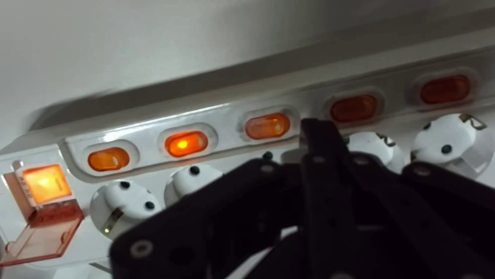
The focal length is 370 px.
**Question:** Can you estimate how wide the big square switch @ (46, 184) actually is? Tell me briefly.
**Answer:** Width-wise, the big square switch @ (46, 184) comes in at 25 mm.

**Question:** Let me check the distance from the see-thru reddish cover @ (45, 236) to the big square switch @ (46, 184). Answer in a sentence.
**Answer:** The vector from the see-thru reddish cover @ (45, 236) to the big square switch @ (46, 184) has a length of 27 mm.

**Question:** Looking at this photo, what's the depth of the see-thru reddish cover @ (45, 236)? Answer in a sentence.
**Answer:** The see-thru reddish cover @ (45, 236) appears at a camera distance of 192 mm.

**Question:** what is distance of the big square switch @ (46, 184) to the camera
Answer in a sentence.
**Answer:** Looking through the camera, the big square switch @ (46, 184) is about 199 mm away.

